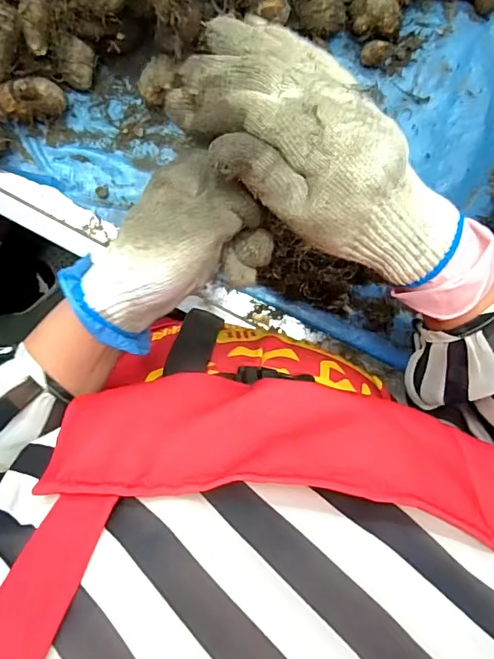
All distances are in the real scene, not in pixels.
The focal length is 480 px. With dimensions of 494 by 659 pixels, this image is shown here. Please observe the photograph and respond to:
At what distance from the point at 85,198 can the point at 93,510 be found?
371 millimetres

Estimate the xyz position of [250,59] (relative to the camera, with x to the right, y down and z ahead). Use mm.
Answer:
(2, -144, 243)

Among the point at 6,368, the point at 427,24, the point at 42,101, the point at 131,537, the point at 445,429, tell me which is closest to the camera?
the point at 131,537

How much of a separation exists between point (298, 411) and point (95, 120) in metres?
0.393

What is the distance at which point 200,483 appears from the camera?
0.201 metres

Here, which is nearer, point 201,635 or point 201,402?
point 201,635

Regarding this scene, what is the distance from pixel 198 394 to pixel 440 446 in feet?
0.405

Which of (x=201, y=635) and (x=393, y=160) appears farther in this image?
(x=393, y=160)

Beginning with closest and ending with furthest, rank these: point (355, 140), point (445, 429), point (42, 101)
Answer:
point (355, 140) < point (445, 429) < point (42, 101)

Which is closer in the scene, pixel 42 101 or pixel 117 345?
pixel 117 345

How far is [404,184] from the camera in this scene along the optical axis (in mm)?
247

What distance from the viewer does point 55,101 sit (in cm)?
45.0

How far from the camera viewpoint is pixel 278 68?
0.774 feet

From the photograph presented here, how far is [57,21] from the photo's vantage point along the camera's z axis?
41.2 cm

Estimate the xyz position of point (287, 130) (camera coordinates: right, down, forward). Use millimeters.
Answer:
(20, -98, 227)

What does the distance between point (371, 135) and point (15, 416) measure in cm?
25.7

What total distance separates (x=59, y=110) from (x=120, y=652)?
0.462 m

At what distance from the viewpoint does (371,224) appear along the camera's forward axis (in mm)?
248

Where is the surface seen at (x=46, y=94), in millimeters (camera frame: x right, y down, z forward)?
(-195, -228, 441)

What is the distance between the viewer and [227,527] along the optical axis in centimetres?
19.5

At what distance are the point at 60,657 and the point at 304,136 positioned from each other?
227mm

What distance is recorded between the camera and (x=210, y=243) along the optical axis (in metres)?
0.271

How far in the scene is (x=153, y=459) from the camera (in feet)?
0.701
